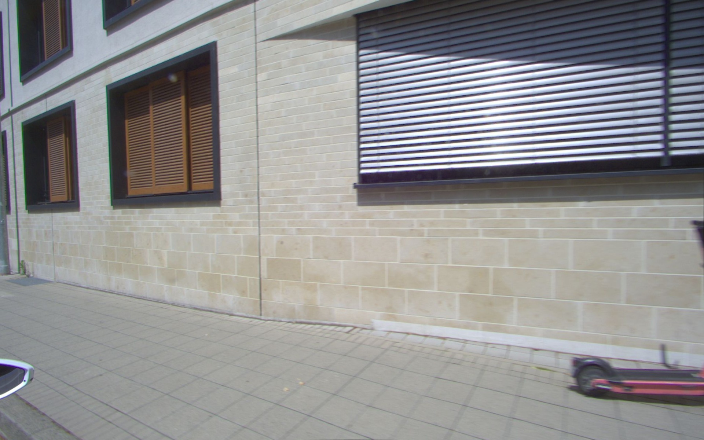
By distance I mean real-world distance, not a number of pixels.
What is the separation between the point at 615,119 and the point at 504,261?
4.90 feet

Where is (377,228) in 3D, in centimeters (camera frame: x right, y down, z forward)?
(28, 1, 394)

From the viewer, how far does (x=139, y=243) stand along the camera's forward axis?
6.10 metres

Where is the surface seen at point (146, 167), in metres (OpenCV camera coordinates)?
(-3.63, -1.00, 6.34)

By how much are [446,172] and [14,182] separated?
37.9 feet

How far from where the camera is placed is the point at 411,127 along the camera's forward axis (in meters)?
3.78

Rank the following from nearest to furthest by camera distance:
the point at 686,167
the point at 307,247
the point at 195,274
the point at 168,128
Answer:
the point at 686,167
the point at 307,247
the point at 195,274
the point at 168,128

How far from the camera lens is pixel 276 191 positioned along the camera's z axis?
4.47 m

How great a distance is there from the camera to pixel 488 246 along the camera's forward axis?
351 cm

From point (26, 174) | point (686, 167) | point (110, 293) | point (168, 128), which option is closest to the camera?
point (686, 167)

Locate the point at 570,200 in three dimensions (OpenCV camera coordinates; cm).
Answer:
(196, -23, 324)

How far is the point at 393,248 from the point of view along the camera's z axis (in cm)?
386

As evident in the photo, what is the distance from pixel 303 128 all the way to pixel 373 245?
159cm

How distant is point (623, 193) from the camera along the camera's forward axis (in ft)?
10.1

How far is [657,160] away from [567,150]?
680mm

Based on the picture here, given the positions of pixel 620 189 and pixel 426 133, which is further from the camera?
pixel 426 133

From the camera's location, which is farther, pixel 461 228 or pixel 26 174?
pixel 26 174

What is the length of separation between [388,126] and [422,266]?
1487mm

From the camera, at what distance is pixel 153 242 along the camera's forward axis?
19.2ft

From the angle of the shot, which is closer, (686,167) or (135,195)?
(686,167)

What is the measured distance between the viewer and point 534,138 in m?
3.32

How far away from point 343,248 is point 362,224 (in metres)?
0.36

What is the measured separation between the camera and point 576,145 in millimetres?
3221
